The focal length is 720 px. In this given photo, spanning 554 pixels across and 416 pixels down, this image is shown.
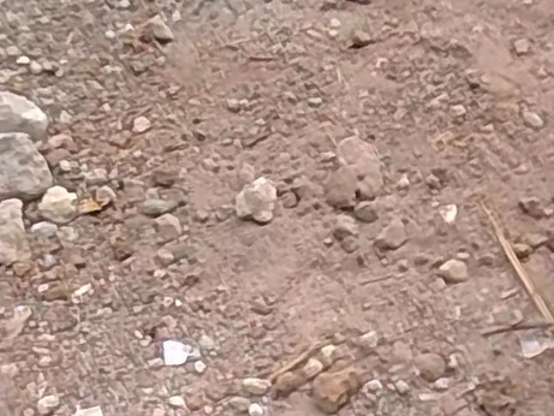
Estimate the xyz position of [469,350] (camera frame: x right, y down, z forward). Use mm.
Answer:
(127, 95, 483)

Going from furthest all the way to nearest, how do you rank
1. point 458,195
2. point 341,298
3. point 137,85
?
1. point 137,85
2. point 458,195
3. point 341,298

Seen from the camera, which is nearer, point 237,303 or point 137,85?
point 237,303

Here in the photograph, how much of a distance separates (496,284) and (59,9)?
48.7cm

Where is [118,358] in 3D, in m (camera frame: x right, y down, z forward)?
(-0.105, 0.099, 0.461)

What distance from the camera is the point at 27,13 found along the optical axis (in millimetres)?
703

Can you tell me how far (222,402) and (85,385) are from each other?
0.292ft

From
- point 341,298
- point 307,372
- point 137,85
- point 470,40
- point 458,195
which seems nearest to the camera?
point 307,372

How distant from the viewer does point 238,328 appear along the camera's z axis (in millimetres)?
483

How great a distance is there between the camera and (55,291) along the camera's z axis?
48.8cm

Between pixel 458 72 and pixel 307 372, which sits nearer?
pixel 307 372

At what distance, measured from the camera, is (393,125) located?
24.52 inches

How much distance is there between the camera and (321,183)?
1.877 ft

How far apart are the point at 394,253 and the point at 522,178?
13.5cm

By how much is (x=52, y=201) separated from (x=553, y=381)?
0.369 metres

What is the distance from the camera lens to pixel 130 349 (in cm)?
46.6

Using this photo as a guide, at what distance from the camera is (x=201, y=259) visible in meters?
0.520

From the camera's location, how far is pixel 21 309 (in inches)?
18.77

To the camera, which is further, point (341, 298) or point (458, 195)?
point (458, 195)

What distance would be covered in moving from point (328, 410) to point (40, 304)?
208 millimetres

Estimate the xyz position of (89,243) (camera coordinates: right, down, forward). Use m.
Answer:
(-0.138, 0.026, 0.517)

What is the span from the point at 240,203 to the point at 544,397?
0.245m

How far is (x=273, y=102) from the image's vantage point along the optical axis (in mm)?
630
